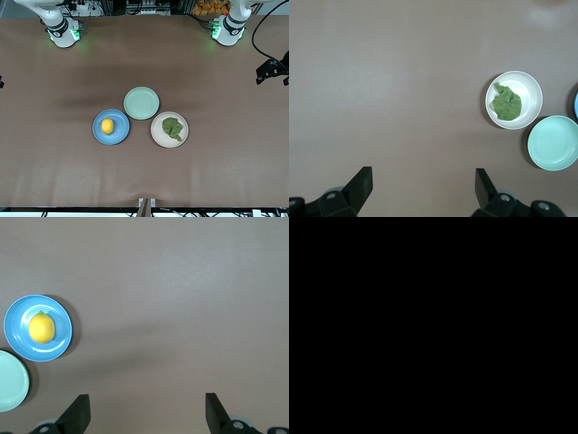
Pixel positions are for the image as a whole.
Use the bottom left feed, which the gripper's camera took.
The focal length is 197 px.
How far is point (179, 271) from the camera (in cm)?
56.5
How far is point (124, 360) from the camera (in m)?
0.602
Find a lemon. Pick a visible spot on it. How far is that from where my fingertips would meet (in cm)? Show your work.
Where the fingertips would meet: pixel (148, 396), depth ≈ 16.4 cm
Lemon: pixel (42, 328), depth ≈ 53.2 cm
Ahead = object depth − fingertip depth = 53.2 − 16.4 = 36.8 cm
Right of the fingertips ≈ -31.4 cm
Down from the fingertips ≈ -4.9 cm
Total distance = √(ahead² + right² + down²) = √(36.8² + (-31.4)² + (-4.9)²) = 48.6 cm
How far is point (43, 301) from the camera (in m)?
0.569
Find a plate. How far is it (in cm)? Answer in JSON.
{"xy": [15, 339], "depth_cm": 58.3}
